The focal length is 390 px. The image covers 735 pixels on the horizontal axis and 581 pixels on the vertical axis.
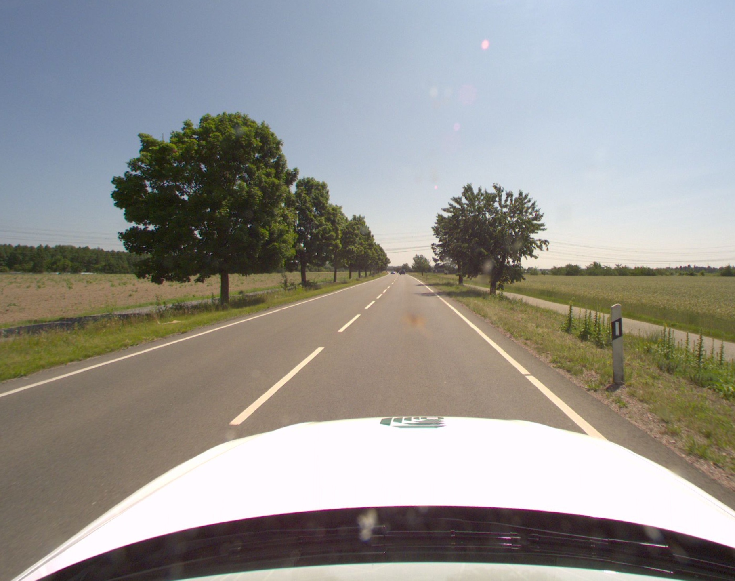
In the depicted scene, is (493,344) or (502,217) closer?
(493,344)

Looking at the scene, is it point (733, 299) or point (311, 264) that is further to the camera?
point (311, 264)

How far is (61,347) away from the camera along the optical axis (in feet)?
30.7

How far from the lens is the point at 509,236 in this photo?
24.8 metres

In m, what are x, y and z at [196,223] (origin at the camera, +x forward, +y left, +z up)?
(17.89, 7.40, 2.95)

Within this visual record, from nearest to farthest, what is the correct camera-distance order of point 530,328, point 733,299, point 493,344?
point 493,344 < point 530,328 < point 733,299

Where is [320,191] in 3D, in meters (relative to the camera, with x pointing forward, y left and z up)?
(35.18, 4.04, 8.73)

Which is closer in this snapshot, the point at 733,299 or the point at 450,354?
the point at 450,354

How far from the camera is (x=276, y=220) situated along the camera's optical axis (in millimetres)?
20139

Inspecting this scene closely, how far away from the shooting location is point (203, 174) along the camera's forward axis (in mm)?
17465

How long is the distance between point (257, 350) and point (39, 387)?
3088 mm

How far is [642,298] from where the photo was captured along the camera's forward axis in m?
20.2

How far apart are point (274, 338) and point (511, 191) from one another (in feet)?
64.7

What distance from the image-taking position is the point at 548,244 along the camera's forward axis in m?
24.3

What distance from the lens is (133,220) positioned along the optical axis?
59.6ft

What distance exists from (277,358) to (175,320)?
823cm

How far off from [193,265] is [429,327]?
12284mm

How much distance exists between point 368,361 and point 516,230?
24.4 meters

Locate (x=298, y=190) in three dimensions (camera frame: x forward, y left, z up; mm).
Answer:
(33807, 5714, 8415)

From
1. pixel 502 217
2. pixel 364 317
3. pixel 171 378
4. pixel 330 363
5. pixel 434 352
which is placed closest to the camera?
pixel 171 378

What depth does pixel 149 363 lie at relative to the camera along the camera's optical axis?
7250mm

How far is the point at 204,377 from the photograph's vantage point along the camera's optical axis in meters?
6.06

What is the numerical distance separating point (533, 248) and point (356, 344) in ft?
76.3
